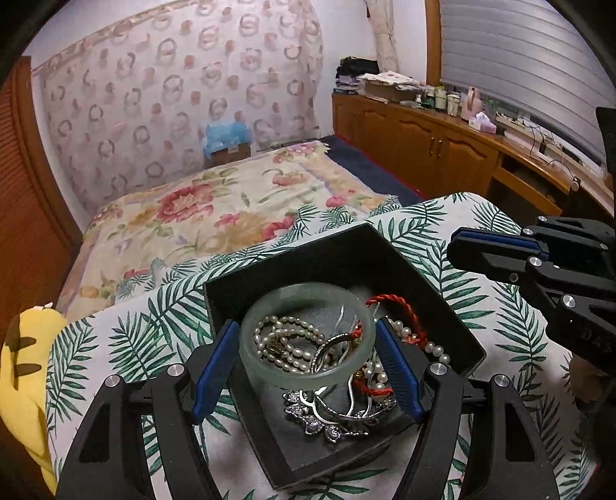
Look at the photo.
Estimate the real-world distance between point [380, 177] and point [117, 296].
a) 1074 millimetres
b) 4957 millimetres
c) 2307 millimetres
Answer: a
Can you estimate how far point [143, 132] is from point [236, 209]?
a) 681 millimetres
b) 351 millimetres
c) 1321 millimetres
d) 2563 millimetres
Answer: c
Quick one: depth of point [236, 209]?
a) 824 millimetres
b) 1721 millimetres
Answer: a
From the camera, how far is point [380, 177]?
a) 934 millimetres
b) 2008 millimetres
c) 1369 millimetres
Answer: a
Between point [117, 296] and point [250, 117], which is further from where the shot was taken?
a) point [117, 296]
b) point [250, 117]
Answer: b
